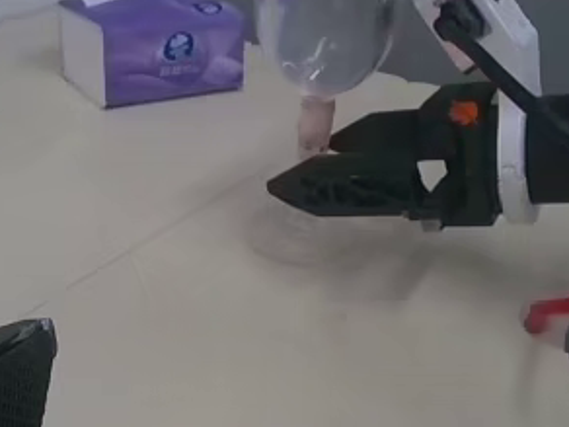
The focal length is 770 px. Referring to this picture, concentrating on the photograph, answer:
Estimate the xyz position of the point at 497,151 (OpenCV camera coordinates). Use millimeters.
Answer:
(93, -27, 343)

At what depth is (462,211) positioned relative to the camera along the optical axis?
1.177 feet

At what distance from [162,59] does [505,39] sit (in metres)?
0.343

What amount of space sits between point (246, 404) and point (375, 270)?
0.131 meters

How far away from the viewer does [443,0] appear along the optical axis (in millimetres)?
323

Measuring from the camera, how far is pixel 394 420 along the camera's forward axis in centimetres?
30.8

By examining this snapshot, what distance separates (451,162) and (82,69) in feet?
1.227

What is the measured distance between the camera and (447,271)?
416 millimetres

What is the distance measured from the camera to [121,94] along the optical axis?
0.606 m

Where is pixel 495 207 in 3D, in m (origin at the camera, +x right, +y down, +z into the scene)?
(0.095, -0.002, 0.354)

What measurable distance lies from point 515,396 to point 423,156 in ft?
0.368

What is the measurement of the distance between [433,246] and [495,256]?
0.035m

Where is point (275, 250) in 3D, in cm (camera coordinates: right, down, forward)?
(-0.5, 2.1, 42.1)

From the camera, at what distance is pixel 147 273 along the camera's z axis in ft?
1.280

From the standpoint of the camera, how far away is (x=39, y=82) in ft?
2.111

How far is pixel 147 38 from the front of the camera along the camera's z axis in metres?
0.600

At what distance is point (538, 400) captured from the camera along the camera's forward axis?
0.327 m
